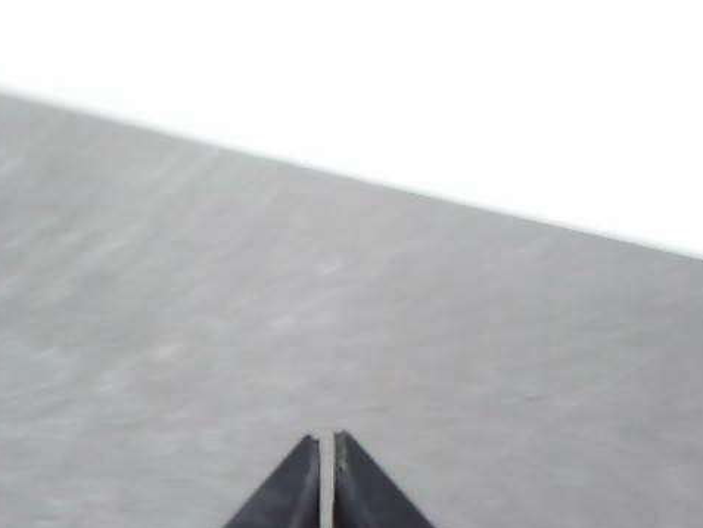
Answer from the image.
**Range to the point at <354, 0>? (in centimeters) A rough figure will do. Don't use digits.**
sixty-four centimetres

**depth from camera for the point at <168, 512>
(in centimeters) A rough figure will do. Don't use digits.**
thirty-three centimetres

**How much distance separates the camera from the point at <327, 226>? (in centimeters) A rough figure will do. Don't use digits.**
sixty-one centimetres

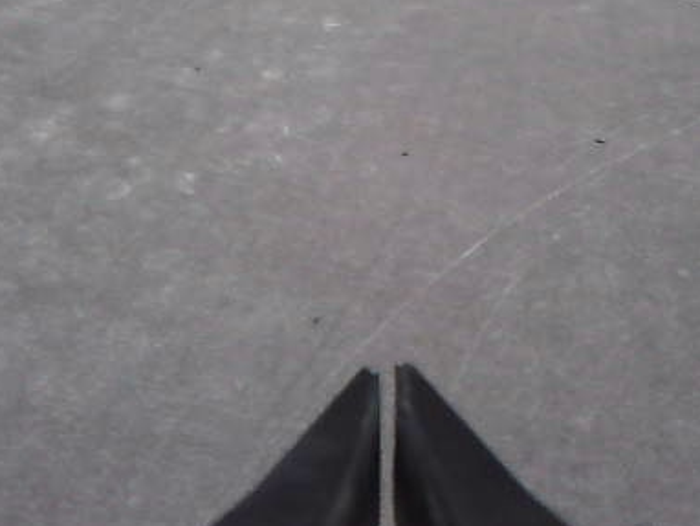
**Range to the point at <510, 306>? (in centimeters) A rough figure will do. Don't use digits.**
thirty-two centimetres

**depth from camera for the point at <336, 237>
(in centimeters) A rough figure will do. Don't use digits.**
thirty-five centimetres

**How much distance separates the camera from the point at <596, 65>? (in centimeters) A rough figure will do. Don't use digits.**
fifty-two centimetres

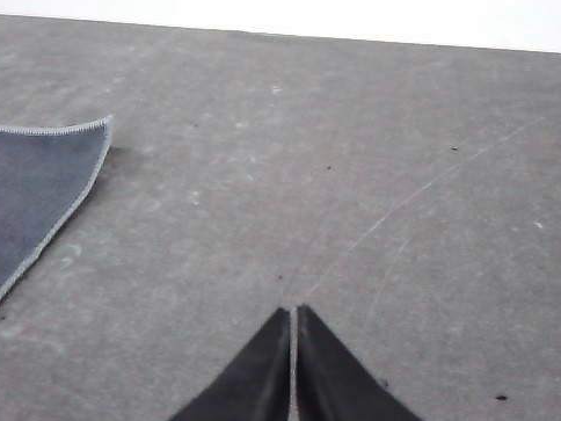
**Range to the point at <117, 350>? (in centimeters) A rough figure will do. Don't use digits.**
twenty-six centimetres

**depth from camera for the point at <424, 151>
(in centimeters) A rough figure will do. Don't use digits.**
forty-four centimetres

**How much distance separates the camera from the point at <70, 118>? (in centimeters) A rough figure will do. Don't use digits.**
forty-eight centimetres

